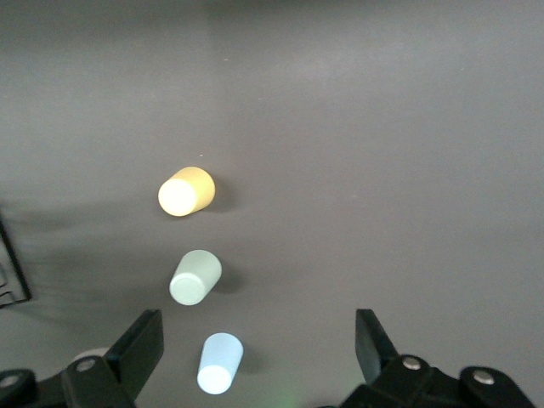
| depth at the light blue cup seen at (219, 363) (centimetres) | 56.0 |
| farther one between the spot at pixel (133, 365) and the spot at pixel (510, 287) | spot at pixel (510, 287) |
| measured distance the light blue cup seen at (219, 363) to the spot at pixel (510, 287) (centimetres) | 54.4 |
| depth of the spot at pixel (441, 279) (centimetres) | 60.1 |
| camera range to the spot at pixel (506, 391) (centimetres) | 9.0 |
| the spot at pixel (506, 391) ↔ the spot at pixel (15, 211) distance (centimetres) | 72.8 |
